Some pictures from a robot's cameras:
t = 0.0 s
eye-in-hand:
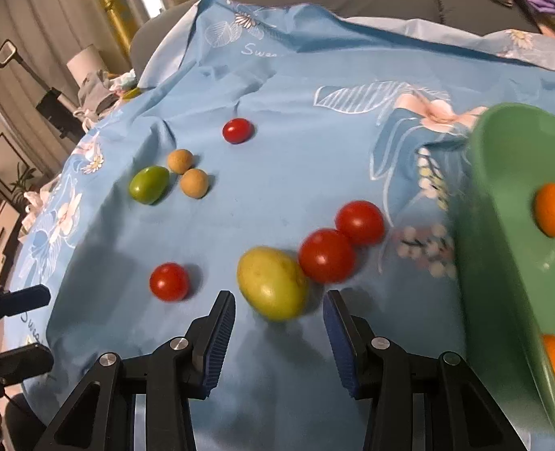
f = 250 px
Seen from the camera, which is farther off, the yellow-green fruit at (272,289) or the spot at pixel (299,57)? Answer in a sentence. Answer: The spot at pixel (299,57) is the more distant one.
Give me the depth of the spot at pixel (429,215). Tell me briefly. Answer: 11.4 centimetres, roughly.
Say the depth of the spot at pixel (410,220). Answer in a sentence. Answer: The camera is 12.4 centimetres from the spot at pixel (410,220).
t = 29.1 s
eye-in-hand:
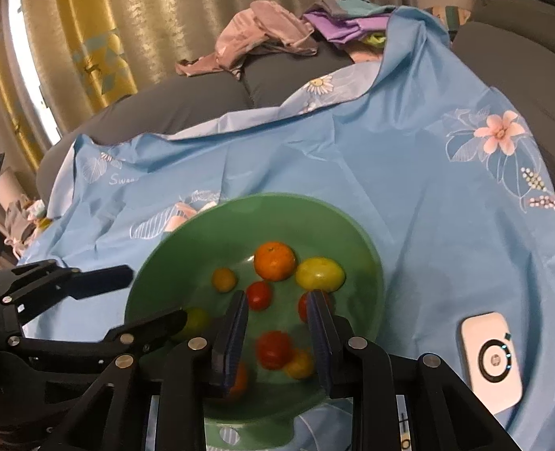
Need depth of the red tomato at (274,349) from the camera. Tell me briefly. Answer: Maybe 16.3 centimetres.
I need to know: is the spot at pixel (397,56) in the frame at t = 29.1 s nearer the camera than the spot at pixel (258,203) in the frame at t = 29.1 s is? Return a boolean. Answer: False
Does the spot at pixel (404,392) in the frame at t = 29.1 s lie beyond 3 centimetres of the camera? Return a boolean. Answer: True
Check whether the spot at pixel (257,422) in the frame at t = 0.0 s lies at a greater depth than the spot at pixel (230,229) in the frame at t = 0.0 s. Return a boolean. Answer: False
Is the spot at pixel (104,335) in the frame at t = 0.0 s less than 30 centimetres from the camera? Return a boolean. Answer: True
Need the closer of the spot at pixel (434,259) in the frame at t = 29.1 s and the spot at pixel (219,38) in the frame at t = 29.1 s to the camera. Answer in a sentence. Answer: The spot at pixel (434,259) in the frame at t = 29.1 s is in front.
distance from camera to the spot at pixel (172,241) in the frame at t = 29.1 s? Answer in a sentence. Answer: The camera is 23.2 centimetres from the spot at pixel (172,241) in the frame at t = 29.1 s.
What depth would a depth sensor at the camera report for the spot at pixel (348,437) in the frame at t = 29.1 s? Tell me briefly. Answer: Approximately 12.4 centimetres.
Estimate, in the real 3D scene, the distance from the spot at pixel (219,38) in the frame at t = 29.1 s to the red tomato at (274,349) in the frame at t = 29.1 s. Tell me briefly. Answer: 68.2 centimetres or so.
